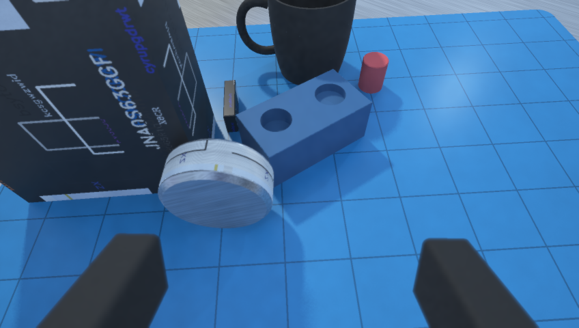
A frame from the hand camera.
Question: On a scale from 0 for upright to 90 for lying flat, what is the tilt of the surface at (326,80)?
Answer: 89 degrees

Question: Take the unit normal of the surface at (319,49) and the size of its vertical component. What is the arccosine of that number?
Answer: 87 degrees

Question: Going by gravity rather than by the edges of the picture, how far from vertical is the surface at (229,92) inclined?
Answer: 90 degrees

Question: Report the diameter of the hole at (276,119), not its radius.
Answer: 2.8 cm

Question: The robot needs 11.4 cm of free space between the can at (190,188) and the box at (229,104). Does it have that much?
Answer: no

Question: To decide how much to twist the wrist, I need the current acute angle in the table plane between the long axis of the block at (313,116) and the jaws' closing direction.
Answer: 34 degrees

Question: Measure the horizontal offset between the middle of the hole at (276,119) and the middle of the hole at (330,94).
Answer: 5.9 cm

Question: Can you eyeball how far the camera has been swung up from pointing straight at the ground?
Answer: 35 degrees

